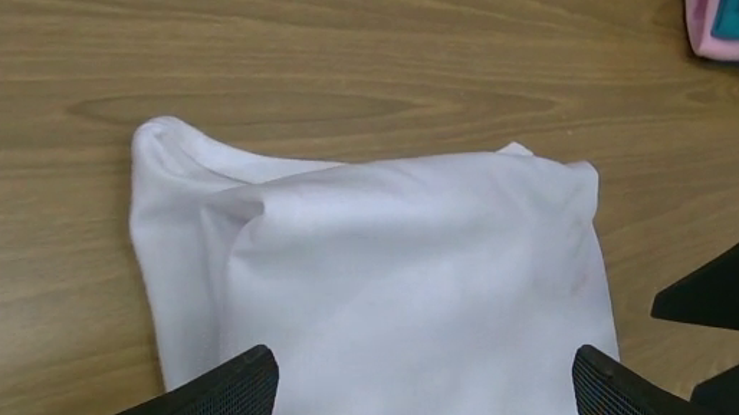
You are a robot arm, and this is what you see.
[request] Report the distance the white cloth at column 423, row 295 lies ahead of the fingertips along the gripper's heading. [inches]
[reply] 3.1 in.
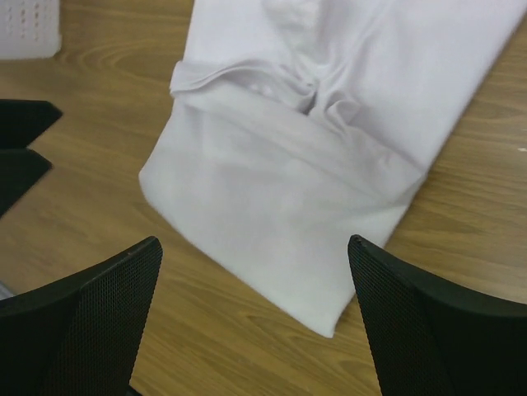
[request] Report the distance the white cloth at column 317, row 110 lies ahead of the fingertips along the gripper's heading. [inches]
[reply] 4.1 in.
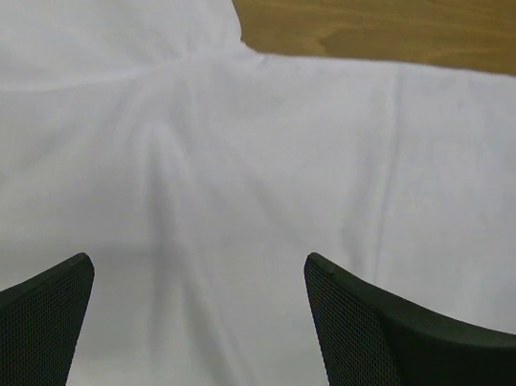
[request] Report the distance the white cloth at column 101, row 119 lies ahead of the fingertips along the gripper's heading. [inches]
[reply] 4.1 in.
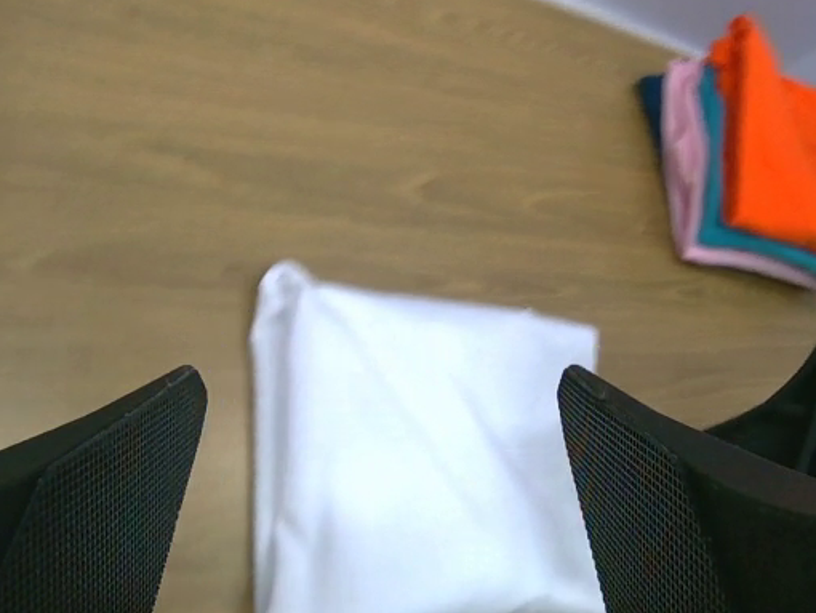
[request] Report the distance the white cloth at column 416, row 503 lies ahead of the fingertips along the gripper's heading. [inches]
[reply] 2.0 in.
